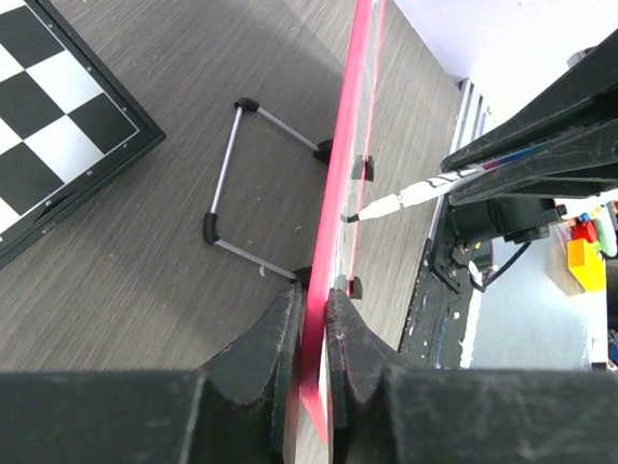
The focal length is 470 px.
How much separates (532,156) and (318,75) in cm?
37.3

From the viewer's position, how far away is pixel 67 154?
0.315 metres

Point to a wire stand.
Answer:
(255, 184)

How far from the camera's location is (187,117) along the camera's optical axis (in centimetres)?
40.4

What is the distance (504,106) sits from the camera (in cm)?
84.4

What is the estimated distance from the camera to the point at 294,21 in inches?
21.12

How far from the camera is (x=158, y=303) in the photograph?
13.65 inches

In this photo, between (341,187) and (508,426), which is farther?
(341,187)

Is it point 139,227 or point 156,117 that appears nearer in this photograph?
point 139,227

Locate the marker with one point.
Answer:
(412,195)

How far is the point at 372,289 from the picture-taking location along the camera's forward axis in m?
0.510

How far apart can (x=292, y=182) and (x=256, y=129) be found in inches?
2.43

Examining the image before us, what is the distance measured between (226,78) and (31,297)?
259 mm

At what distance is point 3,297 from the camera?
0.284 meters

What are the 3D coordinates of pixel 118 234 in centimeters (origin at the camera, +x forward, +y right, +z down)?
(33.9, -13.8, 0.2)

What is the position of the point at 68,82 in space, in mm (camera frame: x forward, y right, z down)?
(328, -167, -104)

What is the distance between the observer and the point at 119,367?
1.040 ft

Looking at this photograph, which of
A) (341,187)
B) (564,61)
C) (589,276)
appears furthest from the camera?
(589,276)

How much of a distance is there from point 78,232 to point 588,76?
31.1 cm
